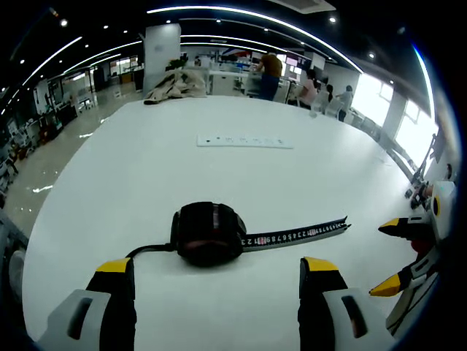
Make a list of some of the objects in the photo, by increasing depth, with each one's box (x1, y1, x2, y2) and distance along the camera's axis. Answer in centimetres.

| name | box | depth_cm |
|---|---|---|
| black tape measure | [127, 202, 350, 265] | 14.6 |
| white power strip | [197, 135, 293, 149] | 42.1 |
| beige cloth | [144, 69, 206, 105] | 77.4 |
| white chair | [310, 90, 329, 117] | 233.8 |
| white chair | [325, 98, 344, 118] | 253.0 |
| white chair | [244, 71, 262, 97] | 265.7 |

